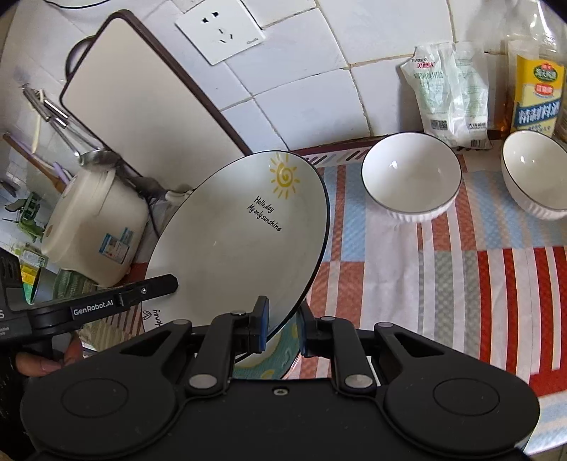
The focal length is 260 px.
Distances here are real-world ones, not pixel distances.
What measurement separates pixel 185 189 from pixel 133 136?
0.556 feet

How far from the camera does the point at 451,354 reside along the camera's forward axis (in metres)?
0.061

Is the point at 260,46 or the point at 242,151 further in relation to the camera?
the point at 242,151

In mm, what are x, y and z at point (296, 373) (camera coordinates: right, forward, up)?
(20, 285, -150)

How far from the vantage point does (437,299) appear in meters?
0.244

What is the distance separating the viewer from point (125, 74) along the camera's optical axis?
28.6cm

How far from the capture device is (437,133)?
280 mm

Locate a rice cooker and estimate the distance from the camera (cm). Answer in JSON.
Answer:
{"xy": [96, 220], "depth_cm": 45.1}

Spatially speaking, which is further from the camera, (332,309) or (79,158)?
(79,158)

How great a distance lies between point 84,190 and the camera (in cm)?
43.0

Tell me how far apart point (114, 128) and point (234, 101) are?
0.245m

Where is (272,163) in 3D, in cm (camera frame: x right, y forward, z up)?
(-0.6, 20.9, 6.8)

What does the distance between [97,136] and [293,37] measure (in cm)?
42.7

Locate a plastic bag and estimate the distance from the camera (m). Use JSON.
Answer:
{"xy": [450, 92], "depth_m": 0.237}

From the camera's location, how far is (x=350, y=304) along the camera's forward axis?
0.957 ft

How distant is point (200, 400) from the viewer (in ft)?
0.165

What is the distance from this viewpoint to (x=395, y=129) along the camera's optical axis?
35.5 centimetres

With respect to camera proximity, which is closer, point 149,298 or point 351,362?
point 351,362

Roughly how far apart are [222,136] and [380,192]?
25.6 cm
